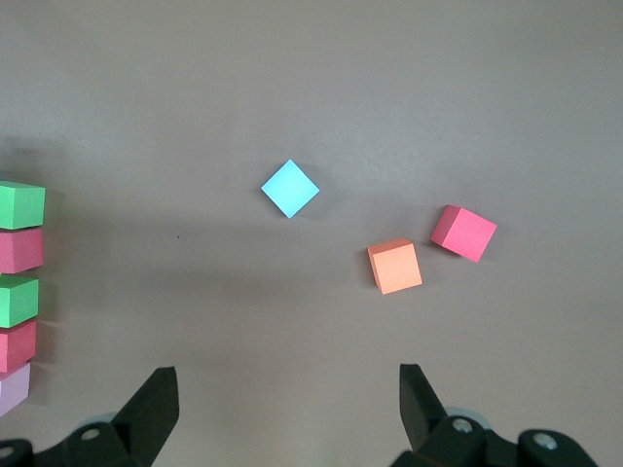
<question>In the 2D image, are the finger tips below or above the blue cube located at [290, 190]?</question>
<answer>In the 2D image, the finger tips are below the blue cube located at [290, 190].</answer>
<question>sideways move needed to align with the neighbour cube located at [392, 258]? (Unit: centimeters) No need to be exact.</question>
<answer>Just about 13 centimeters to the right.</answer>
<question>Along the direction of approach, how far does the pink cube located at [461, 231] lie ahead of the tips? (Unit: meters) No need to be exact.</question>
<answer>That'd be 0.38 meters.</answer>
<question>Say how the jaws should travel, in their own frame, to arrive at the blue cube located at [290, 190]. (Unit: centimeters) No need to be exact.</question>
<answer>Move 2 centimeters to the left, 8 centimeters up and 38 centimeters forward.</answer>
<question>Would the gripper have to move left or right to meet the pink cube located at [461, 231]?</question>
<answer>For the pink cube located at [461, 231], it's right.</answer>
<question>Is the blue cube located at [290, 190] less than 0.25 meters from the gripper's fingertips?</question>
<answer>No.</answer>
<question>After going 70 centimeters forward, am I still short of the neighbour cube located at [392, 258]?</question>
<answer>No.</answer>
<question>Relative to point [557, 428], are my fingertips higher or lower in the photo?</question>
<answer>The fingertips are higher in the photo.</answer>
